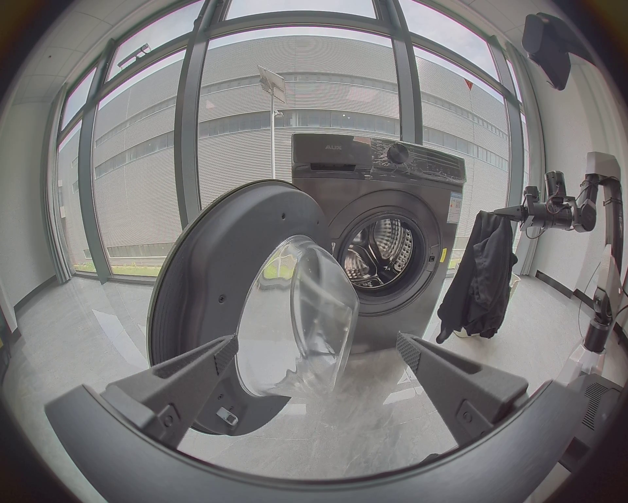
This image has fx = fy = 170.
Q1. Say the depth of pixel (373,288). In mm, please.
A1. 652

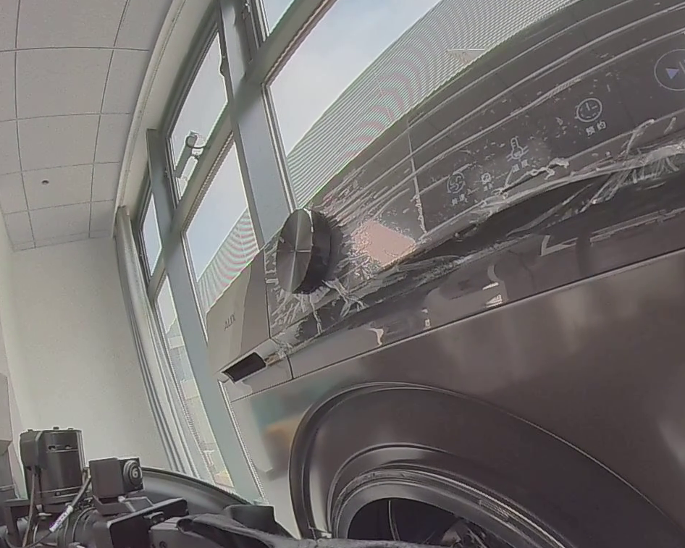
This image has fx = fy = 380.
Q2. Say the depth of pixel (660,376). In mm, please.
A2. 106

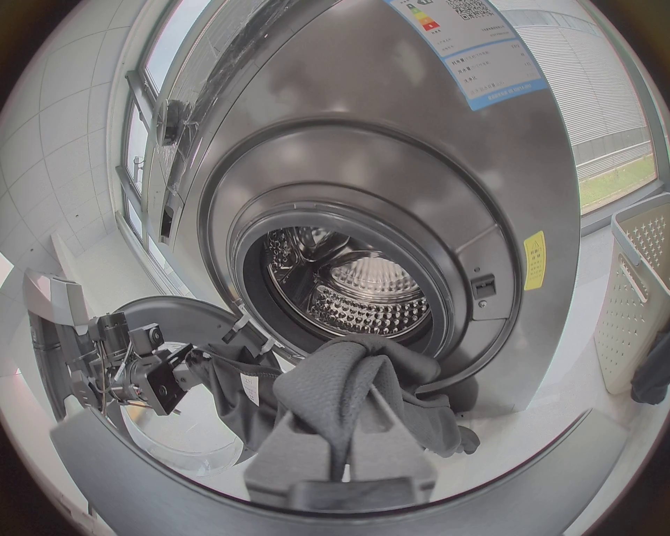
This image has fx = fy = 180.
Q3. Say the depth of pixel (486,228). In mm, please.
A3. 108

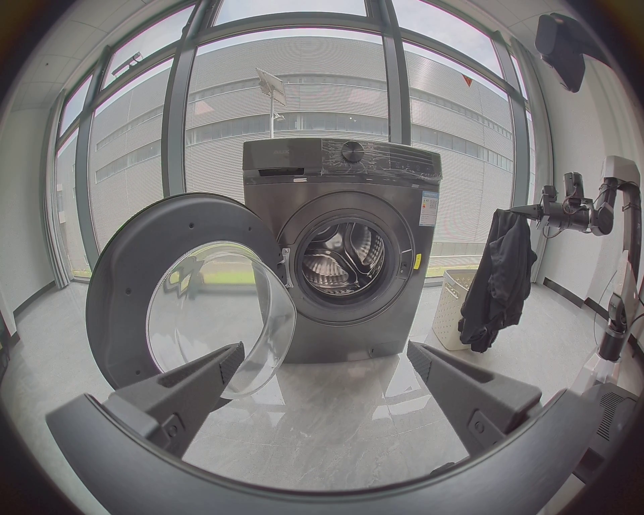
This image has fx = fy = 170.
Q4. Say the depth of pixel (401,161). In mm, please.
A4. 427

